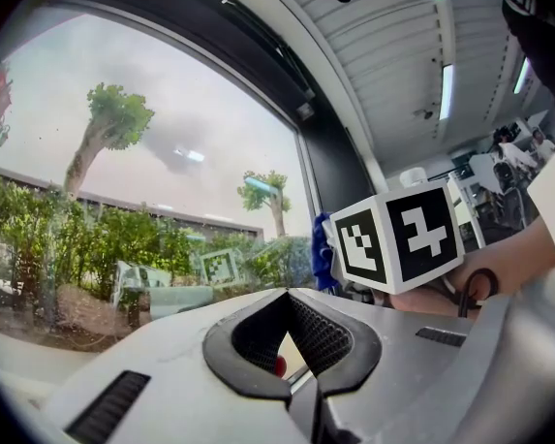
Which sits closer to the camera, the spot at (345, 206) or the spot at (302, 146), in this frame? spot at (345, 206)
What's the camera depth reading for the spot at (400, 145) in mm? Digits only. 2693
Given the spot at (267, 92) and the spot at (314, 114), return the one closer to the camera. spot at (267, 92)
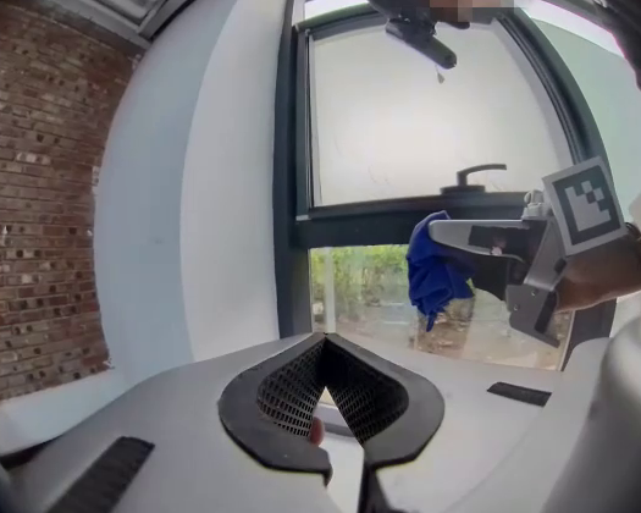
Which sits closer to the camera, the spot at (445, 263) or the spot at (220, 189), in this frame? spot at (445, 263)
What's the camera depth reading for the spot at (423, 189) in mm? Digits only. 390
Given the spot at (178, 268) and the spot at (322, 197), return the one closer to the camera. spot at (178, 268)
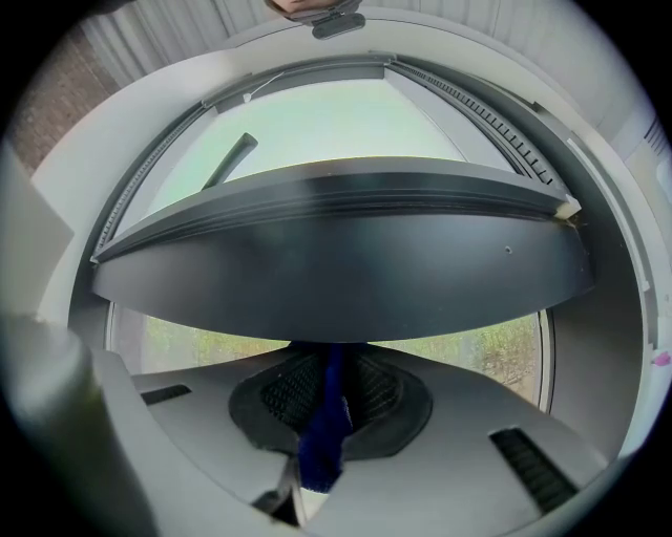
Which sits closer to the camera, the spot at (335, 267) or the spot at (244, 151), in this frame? spot at (335, 267)
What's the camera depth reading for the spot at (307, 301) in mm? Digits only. 93
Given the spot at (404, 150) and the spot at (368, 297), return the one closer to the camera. spot at (368, 297)
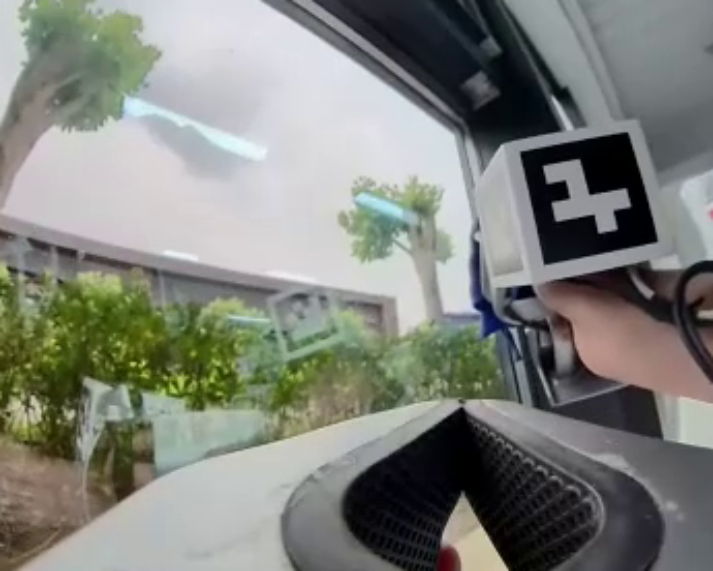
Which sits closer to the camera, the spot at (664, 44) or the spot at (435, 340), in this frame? spot at (435, 340)
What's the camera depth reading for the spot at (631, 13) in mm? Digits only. 1234
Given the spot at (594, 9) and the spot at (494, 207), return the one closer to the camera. spot at (494, 207)
